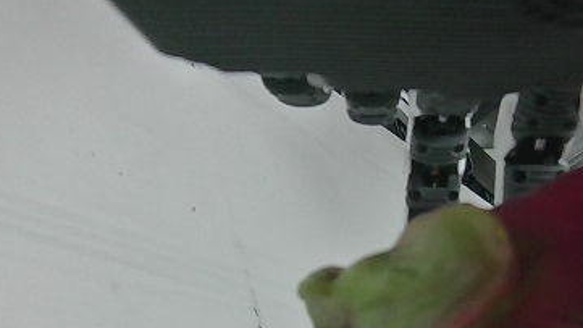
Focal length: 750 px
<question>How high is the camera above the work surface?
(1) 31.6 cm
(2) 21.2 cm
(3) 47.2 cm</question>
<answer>(1) 31.6 cm</answer>
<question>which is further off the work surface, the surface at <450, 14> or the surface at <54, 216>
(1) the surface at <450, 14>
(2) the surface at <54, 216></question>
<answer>(1) the surface at <450, 14></answer>
